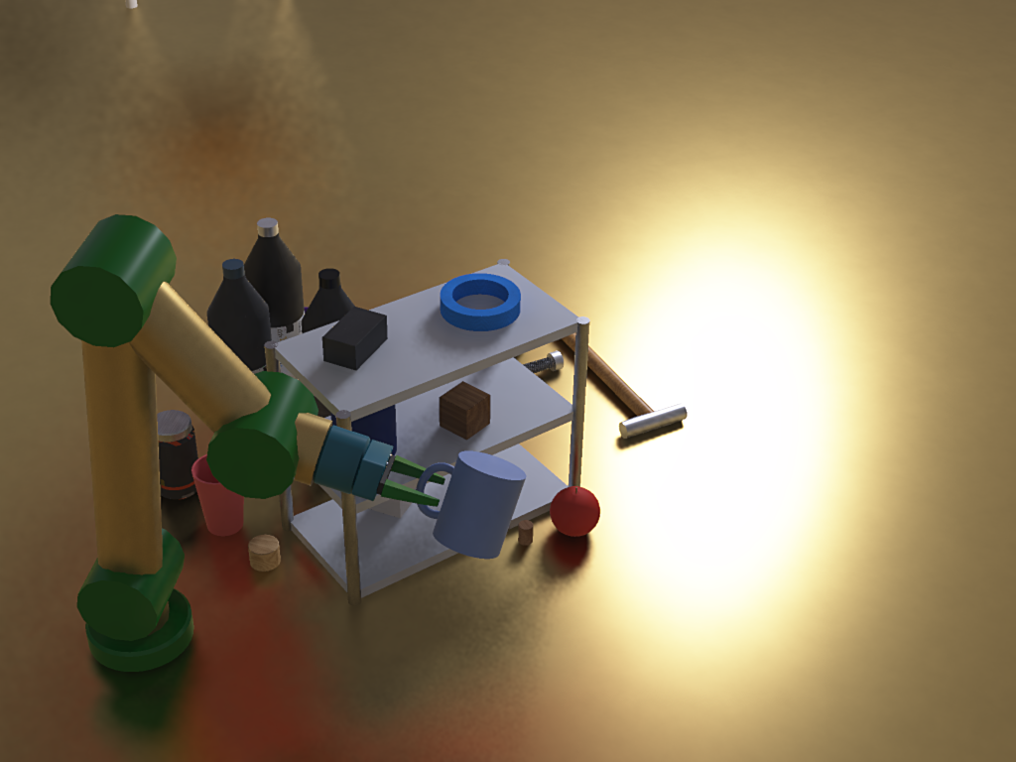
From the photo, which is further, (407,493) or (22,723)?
(22,723)

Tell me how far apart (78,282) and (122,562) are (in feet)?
1.344

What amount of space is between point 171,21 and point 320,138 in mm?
758

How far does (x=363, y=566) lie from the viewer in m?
2.011

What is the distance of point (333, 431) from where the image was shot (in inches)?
66.41

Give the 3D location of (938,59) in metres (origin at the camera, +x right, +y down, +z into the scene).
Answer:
(1.014, -0.759, 3.489)

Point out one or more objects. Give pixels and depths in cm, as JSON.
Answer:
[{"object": "mug", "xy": [475, 503], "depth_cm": 166.9}, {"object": "hammer", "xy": [631, 398], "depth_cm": 232.2}]

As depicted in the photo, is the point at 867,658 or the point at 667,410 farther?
the point at 667,410

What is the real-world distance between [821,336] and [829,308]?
97 mm

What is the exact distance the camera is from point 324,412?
7.056 feet

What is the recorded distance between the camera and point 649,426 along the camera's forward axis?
2276 millimetres

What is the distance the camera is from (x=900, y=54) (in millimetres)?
3509

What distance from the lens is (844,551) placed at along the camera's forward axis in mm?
2074

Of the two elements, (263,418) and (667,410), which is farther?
(667,410)

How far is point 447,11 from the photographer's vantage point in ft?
12.088

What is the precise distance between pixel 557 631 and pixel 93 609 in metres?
0.588

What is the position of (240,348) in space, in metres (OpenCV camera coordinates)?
(-0.382, -0.046, 2.111)

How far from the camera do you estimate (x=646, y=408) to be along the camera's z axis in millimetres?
2298
